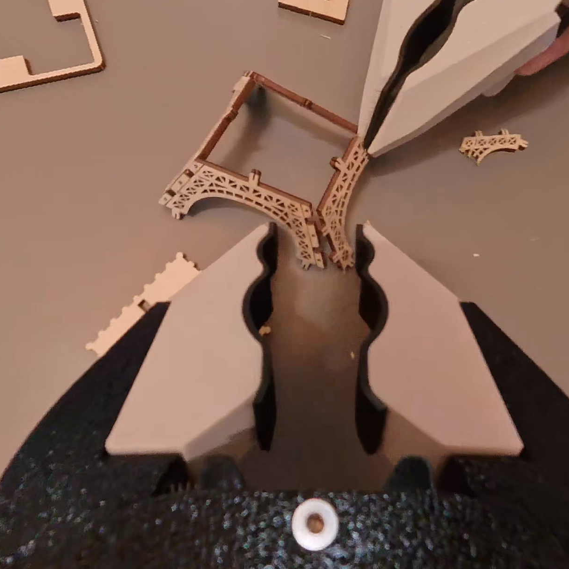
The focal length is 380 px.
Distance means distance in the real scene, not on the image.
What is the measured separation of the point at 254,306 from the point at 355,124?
10.7 cm

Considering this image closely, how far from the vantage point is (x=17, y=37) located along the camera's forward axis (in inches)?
6.42

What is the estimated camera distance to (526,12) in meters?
0.10

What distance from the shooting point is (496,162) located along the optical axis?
164 millimetres

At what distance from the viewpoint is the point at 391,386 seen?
0.239ft

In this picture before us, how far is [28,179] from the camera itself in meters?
0.15

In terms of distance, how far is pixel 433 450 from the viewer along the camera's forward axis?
0.207 feet

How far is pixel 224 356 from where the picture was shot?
0.269 feet

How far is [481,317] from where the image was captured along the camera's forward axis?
0.286ft

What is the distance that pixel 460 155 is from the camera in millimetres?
164

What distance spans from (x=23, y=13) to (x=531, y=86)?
0.23 metres

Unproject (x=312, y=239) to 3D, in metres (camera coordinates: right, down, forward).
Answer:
(0.011, -0.017, 0.139)

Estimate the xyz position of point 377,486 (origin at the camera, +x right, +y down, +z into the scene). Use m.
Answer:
(0.035, 0.074, 0.139)

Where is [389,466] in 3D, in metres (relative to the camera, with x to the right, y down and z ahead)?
(0.041, 0.068, 0.141)

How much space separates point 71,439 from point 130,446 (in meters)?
0.01
